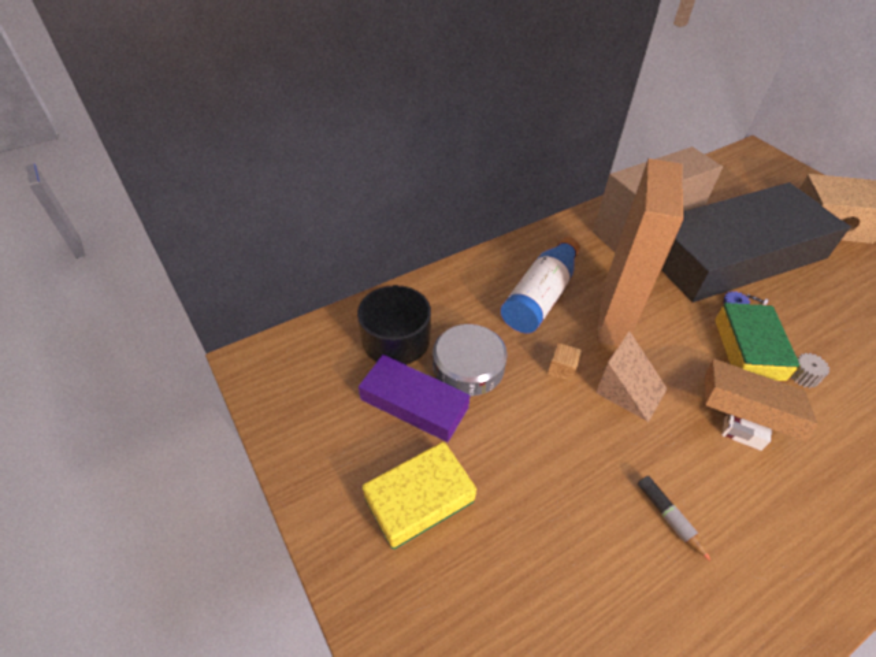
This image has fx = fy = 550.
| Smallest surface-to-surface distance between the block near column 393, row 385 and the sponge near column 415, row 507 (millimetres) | 16 |
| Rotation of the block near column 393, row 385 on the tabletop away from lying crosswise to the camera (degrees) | 29 |
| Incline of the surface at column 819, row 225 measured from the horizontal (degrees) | 0 |
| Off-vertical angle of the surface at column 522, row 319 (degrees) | 0 |
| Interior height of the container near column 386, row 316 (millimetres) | 48 |
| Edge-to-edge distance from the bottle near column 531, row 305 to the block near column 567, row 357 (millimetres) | 33 |
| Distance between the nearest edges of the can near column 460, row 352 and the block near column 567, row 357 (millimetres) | 52 |
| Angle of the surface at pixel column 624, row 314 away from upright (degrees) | 0 |
